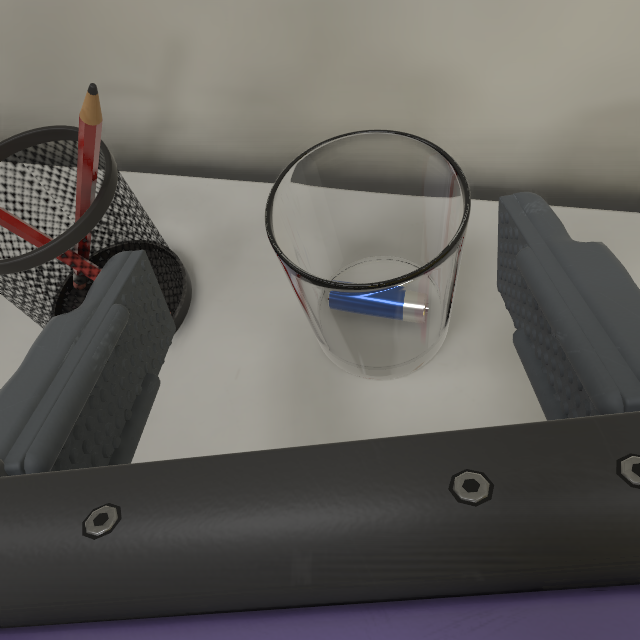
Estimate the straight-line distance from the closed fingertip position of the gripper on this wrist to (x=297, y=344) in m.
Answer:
0.14

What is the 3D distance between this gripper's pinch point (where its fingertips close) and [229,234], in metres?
0.20

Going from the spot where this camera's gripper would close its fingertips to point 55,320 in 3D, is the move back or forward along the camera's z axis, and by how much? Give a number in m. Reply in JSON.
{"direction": "back", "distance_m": 0.028}

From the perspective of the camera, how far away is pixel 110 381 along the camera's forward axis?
0.12 meters

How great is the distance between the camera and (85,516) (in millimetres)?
66

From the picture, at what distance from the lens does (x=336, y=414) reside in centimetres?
26.6

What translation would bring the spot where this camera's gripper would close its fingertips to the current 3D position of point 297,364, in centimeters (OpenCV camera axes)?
(-1.3, 3.8, 13.1)

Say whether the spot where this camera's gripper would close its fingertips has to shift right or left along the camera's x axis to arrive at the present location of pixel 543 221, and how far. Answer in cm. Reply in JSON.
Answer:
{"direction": "right", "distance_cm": 5.0}

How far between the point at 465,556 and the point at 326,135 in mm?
312

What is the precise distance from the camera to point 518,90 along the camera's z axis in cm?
27.5

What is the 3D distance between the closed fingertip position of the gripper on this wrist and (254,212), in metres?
0.20

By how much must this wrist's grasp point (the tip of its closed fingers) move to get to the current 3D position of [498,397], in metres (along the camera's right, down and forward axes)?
(0.083, 0.051, 0.105)

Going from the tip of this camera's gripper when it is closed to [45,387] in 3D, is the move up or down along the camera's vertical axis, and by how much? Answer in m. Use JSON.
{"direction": "down", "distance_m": 0.028}

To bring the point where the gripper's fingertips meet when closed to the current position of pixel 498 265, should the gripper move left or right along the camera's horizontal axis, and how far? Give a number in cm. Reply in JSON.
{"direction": "right", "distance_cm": 4.8}

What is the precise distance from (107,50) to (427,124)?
0.19 metres

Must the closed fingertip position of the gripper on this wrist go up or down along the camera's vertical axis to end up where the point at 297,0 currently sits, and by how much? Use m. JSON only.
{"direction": "up", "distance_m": 0.140}

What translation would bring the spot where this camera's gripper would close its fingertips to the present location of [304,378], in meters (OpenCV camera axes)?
(-0.009, 0.045, 0.126)

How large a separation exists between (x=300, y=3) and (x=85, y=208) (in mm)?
143

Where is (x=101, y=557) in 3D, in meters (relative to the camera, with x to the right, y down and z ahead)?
(-0.024, 0.026, 0.061)

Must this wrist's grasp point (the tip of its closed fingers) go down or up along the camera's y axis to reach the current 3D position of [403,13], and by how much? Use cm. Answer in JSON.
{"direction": "up", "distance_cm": 12.9}
